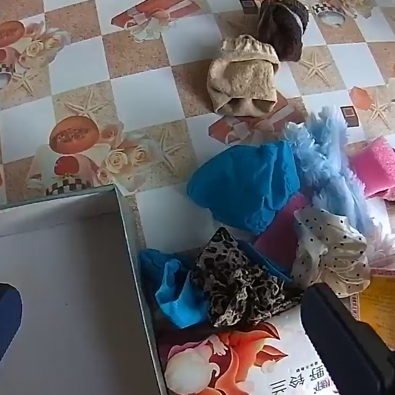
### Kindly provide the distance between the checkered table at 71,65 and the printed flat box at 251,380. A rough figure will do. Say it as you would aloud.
Thirty-six centimetres

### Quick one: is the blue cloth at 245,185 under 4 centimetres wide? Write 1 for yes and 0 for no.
0

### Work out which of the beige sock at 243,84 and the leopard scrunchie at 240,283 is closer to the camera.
The leopard scrunchie

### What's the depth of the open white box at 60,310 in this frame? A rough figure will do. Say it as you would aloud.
Thirty centimetres

